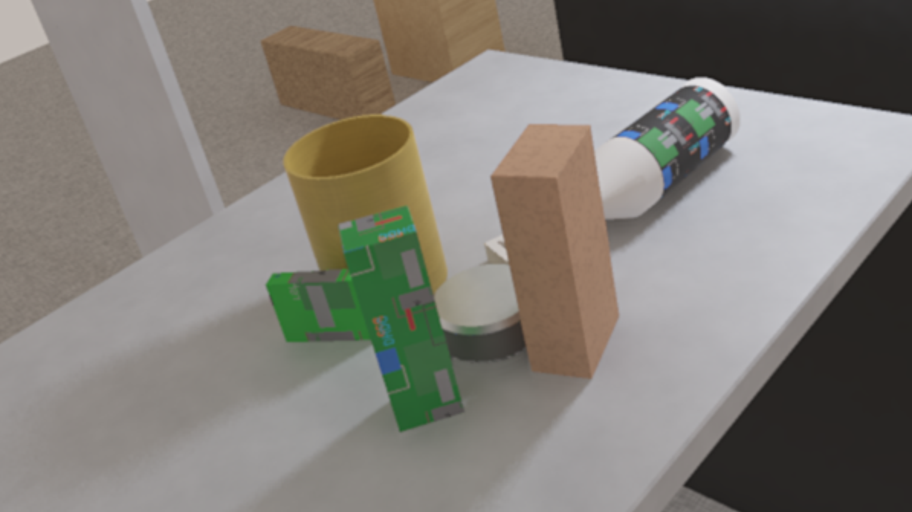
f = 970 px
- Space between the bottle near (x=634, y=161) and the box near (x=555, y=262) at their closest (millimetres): 71
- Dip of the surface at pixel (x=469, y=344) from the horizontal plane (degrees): 90
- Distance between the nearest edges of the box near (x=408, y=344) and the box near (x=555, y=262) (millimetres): 55
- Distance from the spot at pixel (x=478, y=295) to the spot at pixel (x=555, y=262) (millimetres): 113
